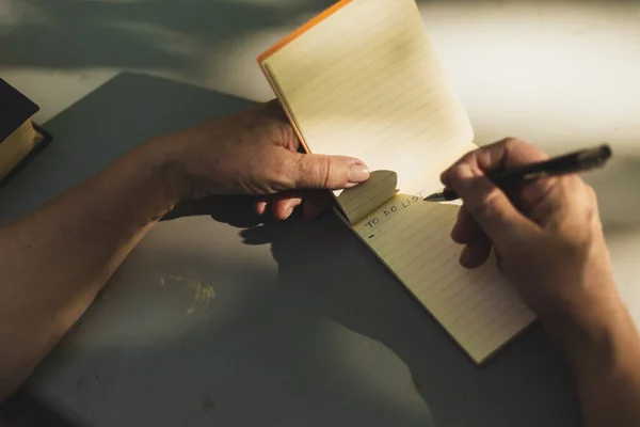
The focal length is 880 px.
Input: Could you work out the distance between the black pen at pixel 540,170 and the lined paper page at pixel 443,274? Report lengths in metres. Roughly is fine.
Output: Estimated: 0.12 metres.
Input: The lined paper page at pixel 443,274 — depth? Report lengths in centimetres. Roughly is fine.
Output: Maybe 66 centimetres.
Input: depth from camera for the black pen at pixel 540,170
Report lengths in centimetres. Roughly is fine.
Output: It's roughly 58 centimetres from the lens.
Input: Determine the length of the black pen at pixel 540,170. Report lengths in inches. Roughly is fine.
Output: It's 5 inches long.
